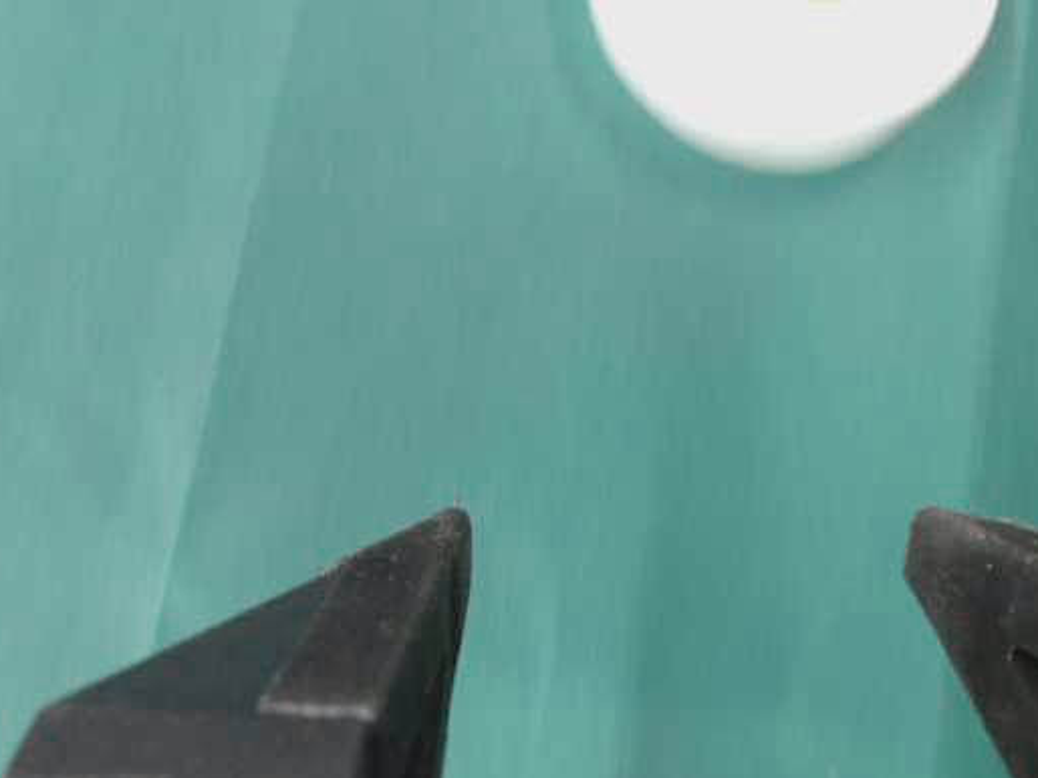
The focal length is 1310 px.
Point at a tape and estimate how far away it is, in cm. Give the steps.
Position in the image: (795, 69)
Endpoints: (625, 85), (954, 85)
Apparent size = 954 - 625 = 329 px
True size ≈ 5.9 cm
Depth = focal length * true size / apparent size = 1310 * 5.9 / 329 = 23.5 cm
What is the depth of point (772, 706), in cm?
23.4
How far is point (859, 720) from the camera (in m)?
0.23
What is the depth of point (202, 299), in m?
0.23
